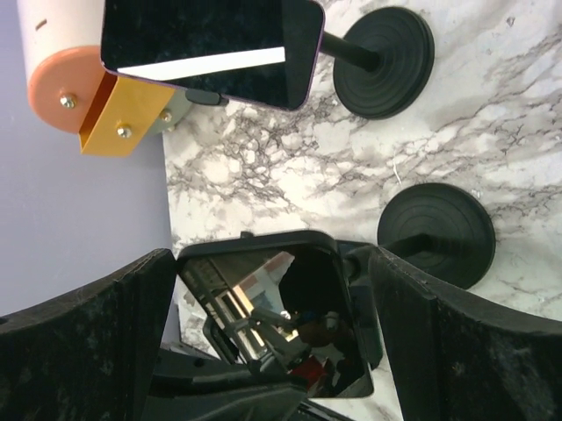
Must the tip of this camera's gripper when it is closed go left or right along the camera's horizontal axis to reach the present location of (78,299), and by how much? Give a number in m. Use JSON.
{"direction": "left", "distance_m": 0.048}

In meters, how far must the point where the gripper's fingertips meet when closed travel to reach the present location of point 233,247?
0.02

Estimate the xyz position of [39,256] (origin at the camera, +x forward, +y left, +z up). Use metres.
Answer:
(0.629, 0.453, -0.081)

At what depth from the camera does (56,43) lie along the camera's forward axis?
0.44 meters

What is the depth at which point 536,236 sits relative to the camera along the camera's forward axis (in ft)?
0.93

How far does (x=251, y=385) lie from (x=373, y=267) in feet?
0.42

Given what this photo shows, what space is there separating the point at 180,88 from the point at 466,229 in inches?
10.41

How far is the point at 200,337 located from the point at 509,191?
0.61 meters

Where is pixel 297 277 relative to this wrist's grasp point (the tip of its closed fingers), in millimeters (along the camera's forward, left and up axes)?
(8, -12, -10)

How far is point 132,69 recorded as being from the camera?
0.764ft

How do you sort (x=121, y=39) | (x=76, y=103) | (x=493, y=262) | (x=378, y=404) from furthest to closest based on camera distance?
1. (x=76, y=103)
2. (x=378, y=404)
3. (x=493, y=262)
4. (x=121, y=39)

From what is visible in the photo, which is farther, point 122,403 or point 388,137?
point 388,137

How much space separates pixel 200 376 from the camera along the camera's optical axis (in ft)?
0.78

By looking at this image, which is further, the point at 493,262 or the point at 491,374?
the point at 493,262

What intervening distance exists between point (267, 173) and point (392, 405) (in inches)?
13.38

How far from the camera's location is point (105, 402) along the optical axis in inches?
3.62

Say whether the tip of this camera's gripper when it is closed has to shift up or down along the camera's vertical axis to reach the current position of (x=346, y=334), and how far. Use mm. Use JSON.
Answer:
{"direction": "down", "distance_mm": 41}

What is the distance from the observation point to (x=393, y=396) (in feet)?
1.28

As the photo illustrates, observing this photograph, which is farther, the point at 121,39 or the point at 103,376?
the point at 121,39

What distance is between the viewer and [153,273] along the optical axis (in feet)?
0.41

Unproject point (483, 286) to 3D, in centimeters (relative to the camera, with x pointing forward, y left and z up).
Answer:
(31.4, -18.4, -6.8)

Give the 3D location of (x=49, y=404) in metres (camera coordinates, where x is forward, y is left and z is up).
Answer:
(0.072, 0.049, -0.040)

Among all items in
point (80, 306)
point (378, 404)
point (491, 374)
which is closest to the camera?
point (491, 374)

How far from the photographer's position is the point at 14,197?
0.61 meters

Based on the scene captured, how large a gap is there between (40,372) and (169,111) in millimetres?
586

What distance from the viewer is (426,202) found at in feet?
1.08

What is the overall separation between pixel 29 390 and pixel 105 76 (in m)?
0.52
